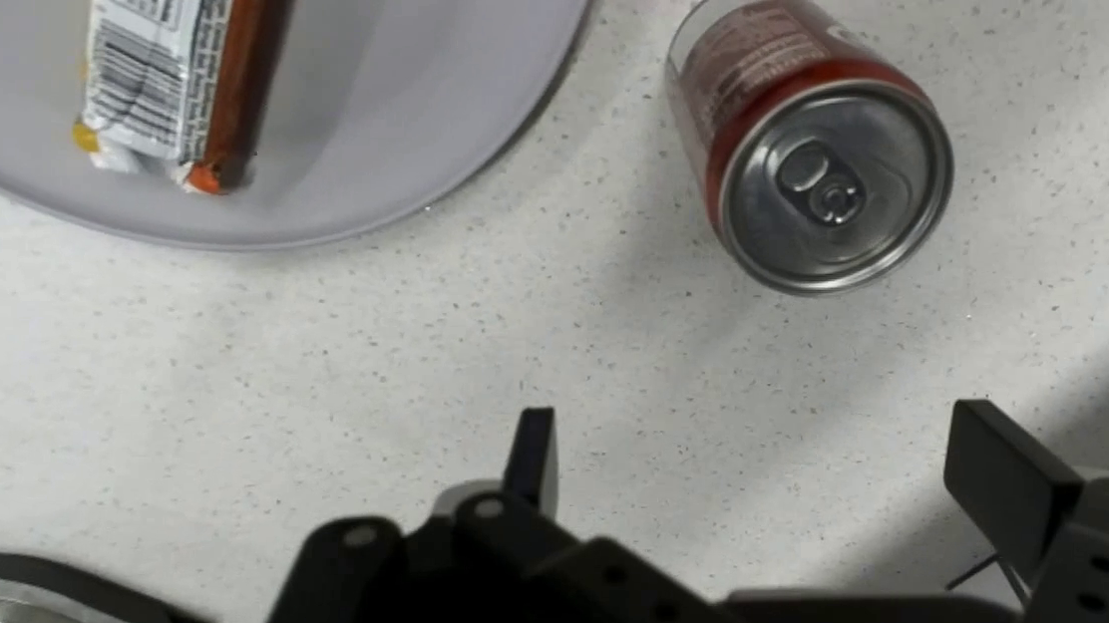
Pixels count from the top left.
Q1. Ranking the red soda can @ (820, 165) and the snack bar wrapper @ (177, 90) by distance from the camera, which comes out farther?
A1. snack bar wrapper

